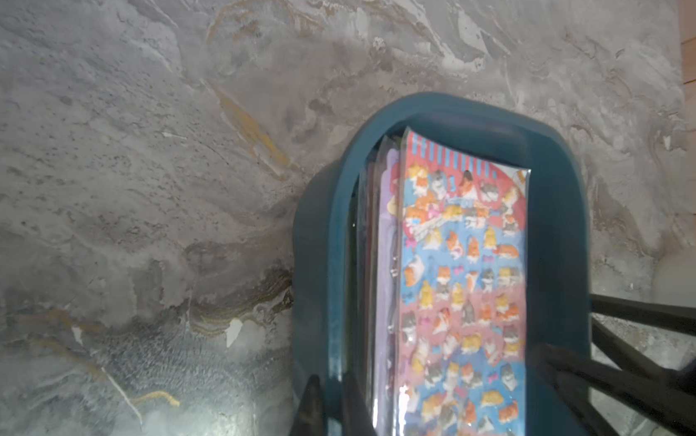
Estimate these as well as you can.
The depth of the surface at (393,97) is 184 millimetres.
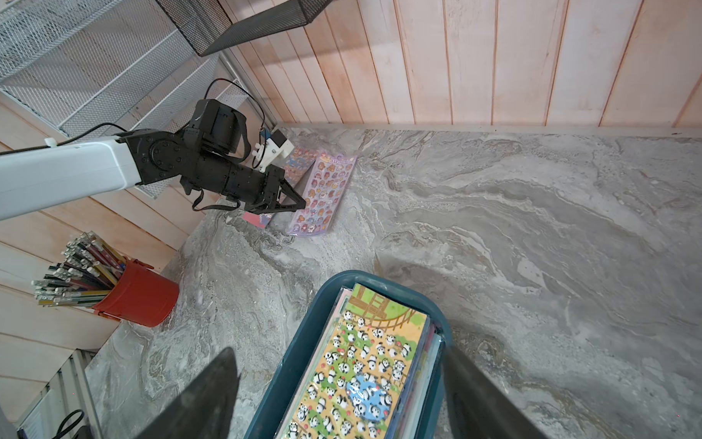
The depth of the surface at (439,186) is 427 millimetres.
